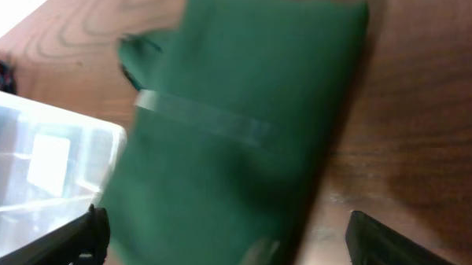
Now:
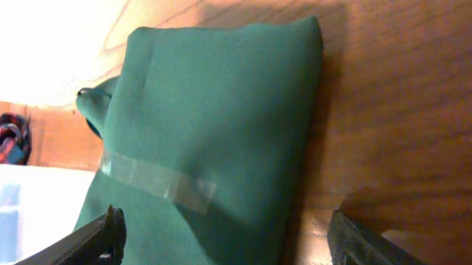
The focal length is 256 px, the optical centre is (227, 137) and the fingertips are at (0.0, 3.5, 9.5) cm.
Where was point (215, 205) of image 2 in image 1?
[264, 142]
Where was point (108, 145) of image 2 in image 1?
[160, 89]
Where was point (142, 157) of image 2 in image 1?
[196, 100]
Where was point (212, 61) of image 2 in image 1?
[272, 28]
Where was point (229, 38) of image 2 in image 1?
[289, 10]
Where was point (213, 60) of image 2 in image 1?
[273, 27]
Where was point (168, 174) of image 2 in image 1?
[223, 116]
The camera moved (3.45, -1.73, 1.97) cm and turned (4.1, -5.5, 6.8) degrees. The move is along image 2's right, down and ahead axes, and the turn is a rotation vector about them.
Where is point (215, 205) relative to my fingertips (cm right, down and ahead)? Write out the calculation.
Match in image 1: (264, 142)
Lens distortion: small
Without the rotation = (264, 142) rotated by (-4.1, 5.5, -6.8) degrees = (291, 155)
Parallax in x = 291 − 215 = 76 px
Pixels from centre = 291 − 227 = 64 px
Depth = (focal length × move right − pixels from centre × move ahead) / parallax = (256 × 3.45 − 64 × 1.97) / 76 = (883.2 − 126.08) / 76 = 757.12 / 76 = 10.0 cm
Right of the camera = (x − centre x) × depth / focal length = (215 − 227) × 10.0 / 256 = -0.5 cm
Down from the camera = (y − centre y) × depth / focal length = (205 − 137) × 10.0 / 256 = 2.7 cm
Offset = (right, down, depth) − fingertips = (-0.5, 2.7, 10.0) − (0.0, 3.5, 9.5) = (-0.5, -0.8, 0.5) cm
Would closing now pinch that exact spot? maybe
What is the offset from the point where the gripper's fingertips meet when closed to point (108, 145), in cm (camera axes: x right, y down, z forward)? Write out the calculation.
Match in image 1: (160, 89)
Lens distortion: small
Without the rotation = (160, 89) rotated by (-4.1, 5.5, -6.8) degrees = (182, 115)
Parallax in x = 182 − 108 = 74 px
Pixels from centre = 182 − 227 = -45 px
Depth = (focal length × move right − pixels from centre × move ahead) / parallax = (256 × 3.45 − (-45) × 1.97) / 74 = (883.2 − (-88.65)) / 74 = 971.85 / 74 = 13.1 cm
Right of the camera = (x − centre x) × depth / focal length = (108 − 227) × 13.1 / 256 = -6.1 cm
Down from the camera = (y − centre y) × depth / focal length = (145 − 137) × 13.1 / 256 = 0.4 cm
Offset = (right, down, depth) − fingertips = (-6.1, 0.4, 13.1) − (0.0, 3.5, 9.5) = (-6.1, -3.1, 3.6) cm
Would closing now pinch that exact spot? no
